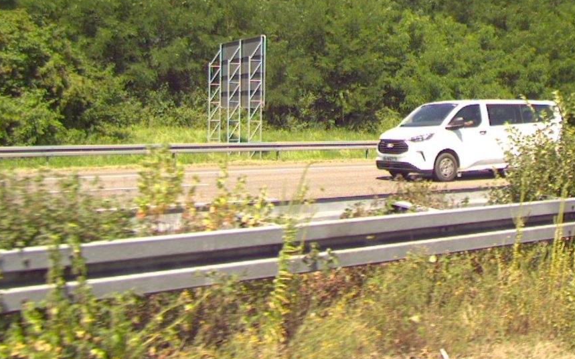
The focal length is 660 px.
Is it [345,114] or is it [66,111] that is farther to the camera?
[345,114]

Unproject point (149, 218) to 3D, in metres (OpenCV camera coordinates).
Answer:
(-0.88, 0.24, 4.33)

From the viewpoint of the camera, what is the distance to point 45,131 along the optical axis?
930 inches

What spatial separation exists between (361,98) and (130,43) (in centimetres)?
1324

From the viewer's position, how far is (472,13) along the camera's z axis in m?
49.4

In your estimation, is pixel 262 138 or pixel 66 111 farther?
pixel 66 111

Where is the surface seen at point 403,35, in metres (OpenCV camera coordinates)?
(7.28, -8.62, 40.12)

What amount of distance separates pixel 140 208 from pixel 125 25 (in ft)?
106

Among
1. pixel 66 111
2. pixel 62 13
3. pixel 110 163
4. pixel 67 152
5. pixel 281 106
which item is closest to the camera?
pixel 110 163

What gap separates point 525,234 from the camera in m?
4.95

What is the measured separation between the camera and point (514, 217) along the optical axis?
5.01 meters

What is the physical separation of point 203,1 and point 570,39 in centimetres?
2468

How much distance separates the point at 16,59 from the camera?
952 inches

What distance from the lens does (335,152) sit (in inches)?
1064

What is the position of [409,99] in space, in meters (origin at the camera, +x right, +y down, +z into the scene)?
(7.31, -4.56, 38.93)

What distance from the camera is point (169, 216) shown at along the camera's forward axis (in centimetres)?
418

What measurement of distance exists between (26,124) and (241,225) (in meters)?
21.1

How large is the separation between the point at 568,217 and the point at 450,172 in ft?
39.0

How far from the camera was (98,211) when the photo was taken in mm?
3903

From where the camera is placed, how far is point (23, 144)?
67.5 feet

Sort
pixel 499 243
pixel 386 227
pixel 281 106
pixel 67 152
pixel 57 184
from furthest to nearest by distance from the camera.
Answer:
pixel 281 106 → pixel 67 152 → pixel 499 243 → pixel 386 227 → pixel 57 184

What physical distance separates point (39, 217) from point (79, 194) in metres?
0.24

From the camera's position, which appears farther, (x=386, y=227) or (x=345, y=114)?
(x=345, y=114)
